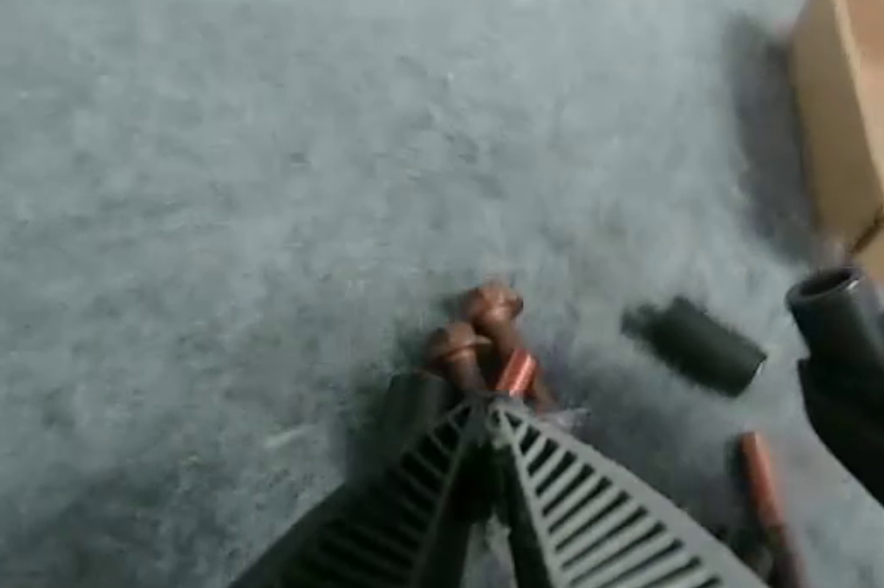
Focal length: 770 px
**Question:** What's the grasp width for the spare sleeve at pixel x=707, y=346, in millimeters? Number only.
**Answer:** 19

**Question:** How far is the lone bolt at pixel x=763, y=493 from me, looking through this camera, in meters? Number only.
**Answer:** 0.213

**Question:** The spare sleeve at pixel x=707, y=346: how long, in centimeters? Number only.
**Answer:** 3.8

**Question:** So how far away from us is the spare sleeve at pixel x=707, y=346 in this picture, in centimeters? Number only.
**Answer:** 22.9

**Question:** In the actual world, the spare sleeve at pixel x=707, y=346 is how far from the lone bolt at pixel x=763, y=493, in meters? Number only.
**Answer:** 0.044

